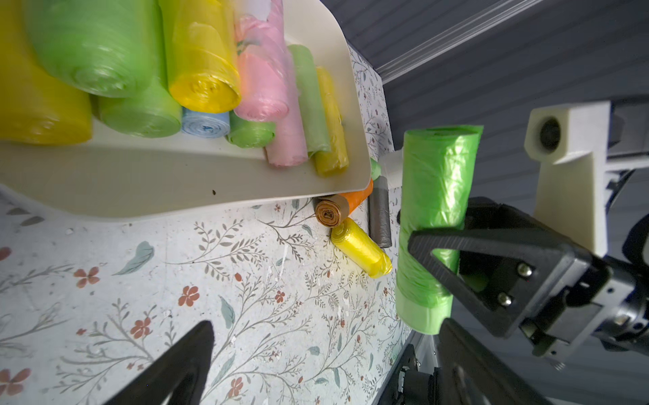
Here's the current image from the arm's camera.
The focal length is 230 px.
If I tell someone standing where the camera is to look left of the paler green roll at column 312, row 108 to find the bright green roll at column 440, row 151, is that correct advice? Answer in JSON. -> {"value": "no"}
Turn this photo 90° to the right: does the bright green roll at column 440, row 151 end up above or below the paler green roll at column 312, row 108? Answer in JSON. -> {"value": "below"}
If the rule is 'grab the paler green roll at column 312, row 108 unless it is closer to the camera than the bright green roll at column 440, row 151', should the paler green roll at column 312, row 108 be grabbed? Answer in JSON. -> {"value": "yes"}
